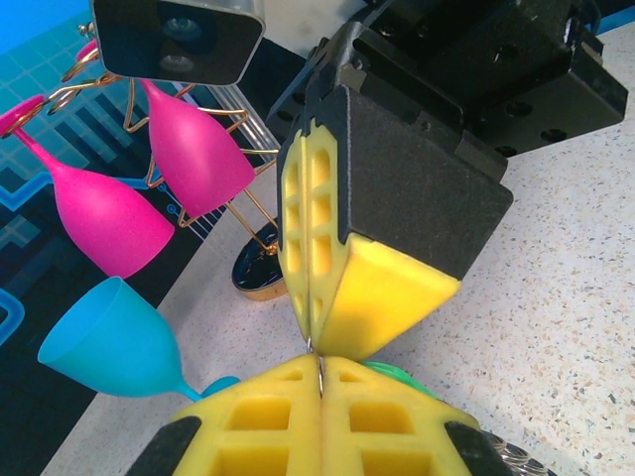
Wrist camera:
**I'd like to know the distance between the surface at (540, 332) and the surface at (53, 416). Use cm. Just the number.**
58.8

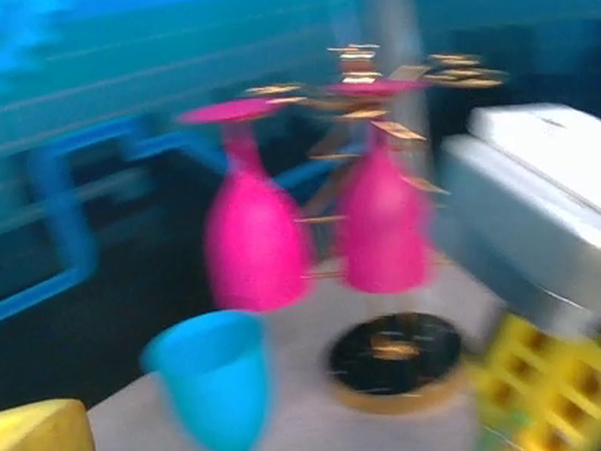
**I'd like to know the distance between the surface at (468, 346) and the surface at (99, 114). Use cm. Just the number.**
45.8

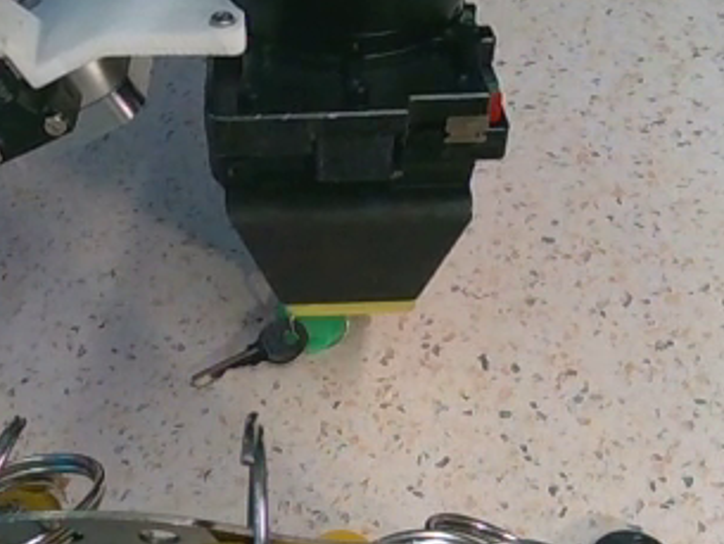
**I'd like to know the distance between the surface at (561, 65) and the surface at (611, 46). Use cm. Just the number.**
1.9

